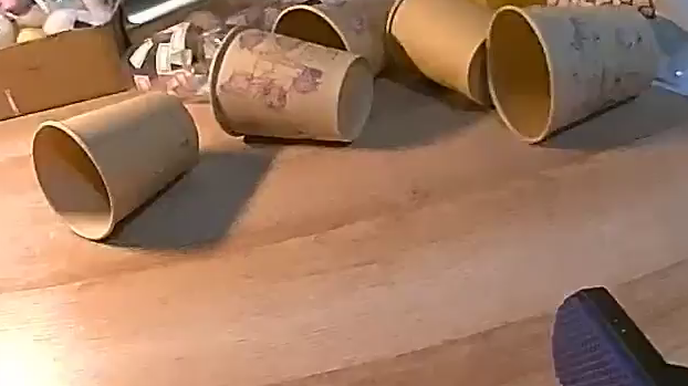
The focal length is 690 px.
Q1. How wide does the hand have to open to take the printed cup near (271, 85)?
A. 0.06 m B. 0.04 m
A1. A. 0.06 m

Q2. Is the breadth of the tan paper cup near (112, 160) smaller than 0.1 m?
A. Yes B. No
A2. A. Yes

Q3. Could you tell me how long the tan paper cup near (112, 160) is in the real world?
A. 0.10 m B. 0.05 m
A3. A. 0.10 m

Q4. Depth-wise, which is further back, the tan paper cup near (112, 160) or the brown cardboard box near (74, 65)?
A. the brown cardboard box B. the tan paper cup
A4. A. the brown cardboard box

